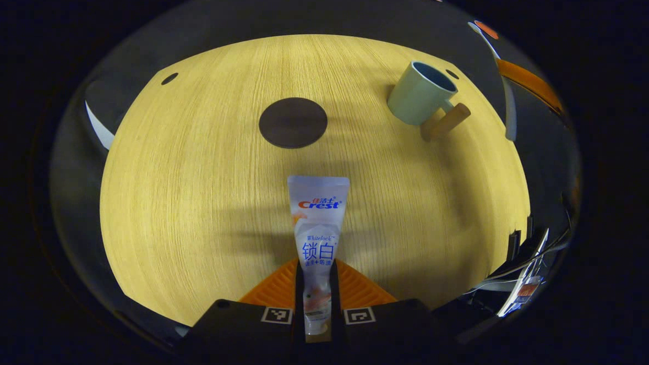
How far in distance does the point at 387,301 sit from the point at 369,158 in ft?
0.49

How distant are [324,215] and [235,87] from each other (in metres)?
0.23

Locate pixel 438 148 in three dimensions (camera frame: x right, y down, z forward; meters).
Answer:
(0.152, -0.051, 0.196)

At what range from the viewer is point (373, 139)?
0.18m

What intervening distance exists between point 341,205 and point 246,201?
0.10 meters

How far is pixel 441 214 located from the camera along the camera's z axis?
0.572 ft

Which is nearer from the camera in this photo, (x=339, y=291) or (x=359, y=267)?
(x=339, y=291)

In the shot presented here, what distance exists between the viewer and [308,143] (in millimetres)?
177

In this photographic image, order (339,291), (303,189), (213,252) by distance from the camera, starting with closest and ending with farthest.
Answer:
(339,291) < (303,189) < (213,252)

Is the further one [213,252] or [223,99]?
[223,99]

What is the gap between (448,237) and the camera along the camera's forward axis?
0.556 feet

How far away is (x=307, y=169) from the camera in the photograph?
0.560 feet

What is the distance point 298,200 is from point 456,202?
0.20 metres

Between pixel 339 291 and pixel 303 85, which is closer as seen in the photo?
pixel 339 291

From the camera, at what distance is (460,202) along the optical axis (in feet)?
0.60

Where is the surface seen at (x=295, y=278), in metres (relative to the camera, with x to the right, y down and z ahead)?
(-0.018, 0.070, 0.098)

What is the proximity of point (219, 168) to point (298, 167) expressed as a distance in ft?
0.28

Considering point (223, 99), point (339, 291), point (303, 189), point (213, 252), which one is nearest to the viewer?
point (339, 291)

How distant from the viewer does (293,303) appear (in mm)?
70

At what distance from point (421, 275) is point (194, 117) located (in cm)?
36.2

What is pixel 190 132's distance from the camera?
16.7 centimetres

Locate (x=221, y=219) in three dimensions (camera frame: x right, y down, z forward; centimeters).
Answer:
(-10.3, 4.2, 15.1)

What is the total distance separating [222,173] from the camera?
6.38 inches
